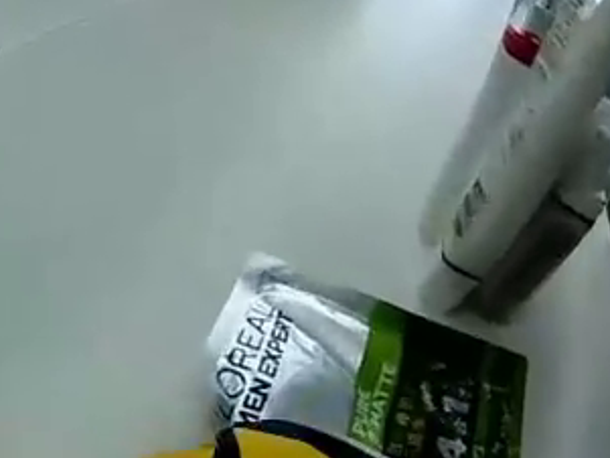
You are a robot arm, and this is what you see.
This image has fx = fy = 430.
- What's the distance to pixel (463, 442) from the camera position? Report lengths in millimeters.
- 160 millimeters
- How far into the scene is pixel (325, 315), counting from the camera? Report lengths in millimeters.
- 187 millimeters
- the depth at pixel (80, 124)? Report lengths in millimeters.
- 252 millimeters
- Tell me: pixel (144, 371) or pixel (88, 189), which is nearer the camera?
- pixel (144, 371)
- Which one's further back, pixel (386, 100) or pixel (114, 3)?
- pixel (114, 3)
